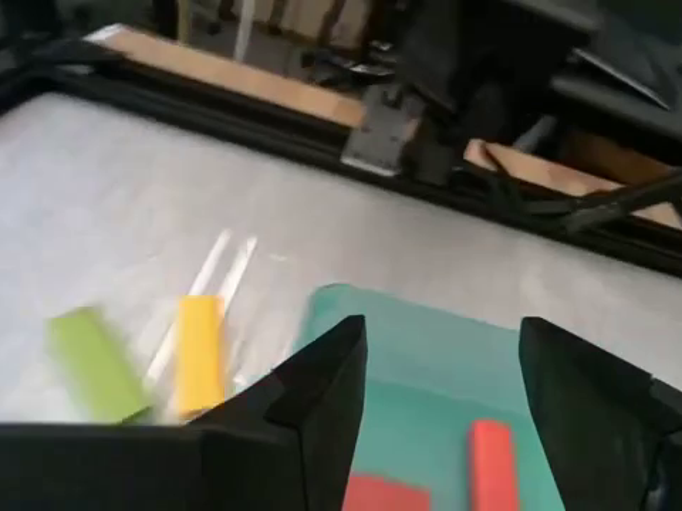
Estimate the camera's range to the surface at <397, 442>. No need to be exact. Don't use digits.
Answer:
Two hundred fifty-nine millimetres
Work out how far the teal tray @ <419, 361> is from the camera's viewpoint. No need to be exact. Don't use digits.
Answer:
Two hundred seventy-four millimetres
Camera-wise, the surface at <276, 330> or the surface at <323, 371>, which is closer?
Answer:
The surface at <323, 371>
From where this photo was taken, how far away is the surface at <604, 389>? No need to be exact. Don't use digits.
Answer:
Sixty-four millimetres
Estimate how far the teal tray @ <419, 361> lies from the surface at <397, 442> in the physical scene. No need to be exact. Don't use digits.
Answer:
Forty-eight millimetres
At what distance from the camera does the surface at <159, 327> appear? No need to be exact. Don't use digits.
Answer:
Two hundred eighty-six millimetres
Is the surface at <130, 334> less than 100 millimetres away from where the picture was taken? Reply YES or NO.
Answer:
NO
